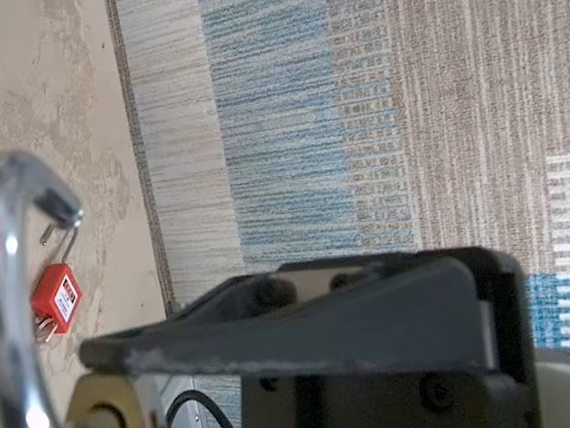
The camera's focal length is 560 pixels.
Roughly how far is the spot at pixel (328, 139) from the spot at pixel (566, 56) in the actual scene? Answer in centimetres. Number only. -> 23.5
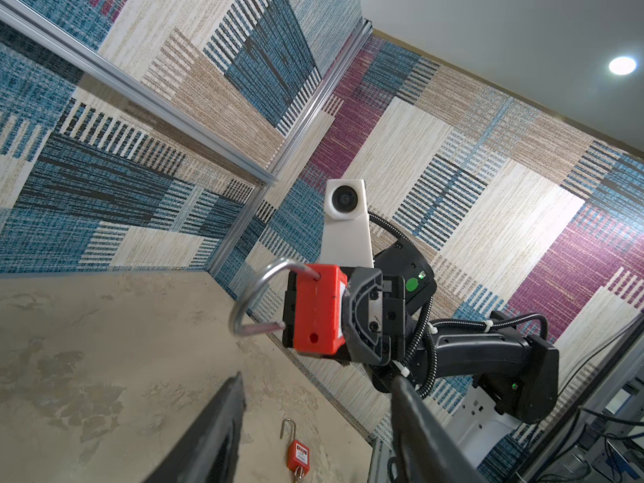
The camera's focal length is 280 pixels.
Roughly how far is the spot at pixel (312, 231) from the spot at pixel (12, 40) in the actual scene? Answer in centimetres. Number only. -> 70.6
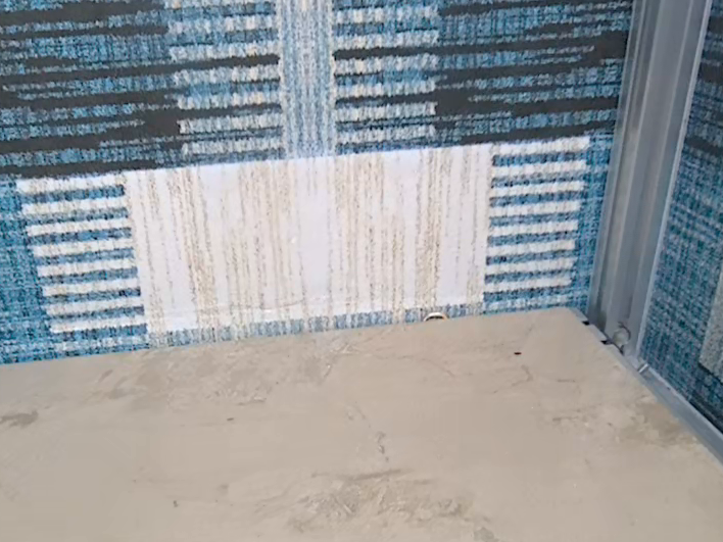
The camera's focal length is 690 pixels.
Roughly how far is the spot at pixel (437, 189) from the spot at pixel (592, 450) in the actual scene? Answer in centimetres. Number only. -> 21.4
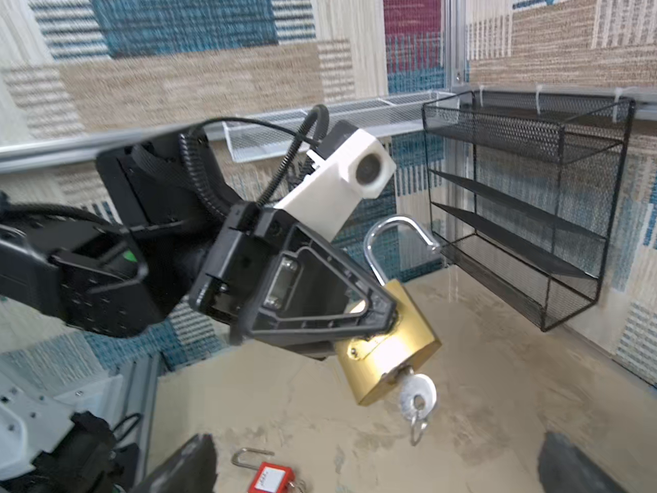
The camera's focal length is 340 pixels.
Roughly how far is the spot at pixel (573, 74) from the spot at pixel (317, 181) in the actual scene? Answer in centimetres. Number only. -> 51.3
